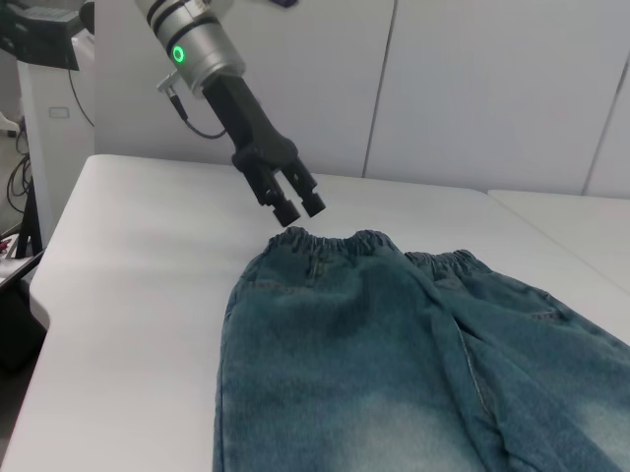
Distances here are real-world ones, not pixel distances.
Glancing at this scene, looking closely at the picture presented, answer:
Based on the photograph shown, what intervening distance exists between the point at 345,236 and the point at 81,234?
0.285 meters

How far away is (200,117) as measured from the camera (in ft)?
2.854

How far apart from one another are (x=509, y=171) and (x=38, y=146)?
114.6cm

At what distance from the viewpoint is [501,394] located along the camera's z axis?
40.9 centimetres

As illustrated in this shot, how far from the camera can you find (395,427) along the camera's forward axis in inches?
15.14

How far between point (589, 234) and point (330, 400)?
577mm

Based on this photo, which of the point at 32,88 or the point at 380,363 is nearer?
the point at 380,363

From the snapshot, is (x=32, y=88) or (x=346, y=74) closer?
(x=346, y=74)

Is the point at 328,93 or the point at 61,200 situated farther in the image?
the point at 61,200

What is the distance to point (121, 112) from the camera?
33.65 inches

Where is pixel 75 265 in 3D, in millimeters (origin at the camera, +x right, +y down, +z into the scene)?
(-223, 25, 544)

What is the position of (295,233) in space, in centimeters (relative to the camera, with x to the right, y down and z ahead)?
(-2.7, -0.4, 62.8)

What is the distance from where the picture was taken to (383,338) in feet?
1.580

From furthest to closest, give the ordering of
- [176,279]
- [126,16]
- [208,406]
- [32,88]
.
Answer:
1. [32,88]
2. [126,16]
3. [176,279]
4. [208,406]

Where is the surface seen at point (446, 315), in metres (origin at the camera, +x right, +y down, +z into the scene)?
(0.104, 0.065, 0.500)

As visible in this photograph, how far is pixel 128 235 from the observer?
2.028ft

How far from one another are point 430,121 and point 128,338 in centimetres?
61.4

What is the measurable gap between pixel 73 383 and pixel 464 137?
708 mm

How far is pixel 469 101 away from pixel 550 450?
2.111 feet

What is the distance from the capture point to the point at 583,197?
101.1 cm

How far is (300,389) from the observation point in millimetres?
405

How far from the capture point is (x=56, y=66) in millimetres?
1487

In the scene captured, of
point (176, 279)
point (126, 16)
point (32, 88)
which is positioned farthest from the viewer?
point (32, 88)
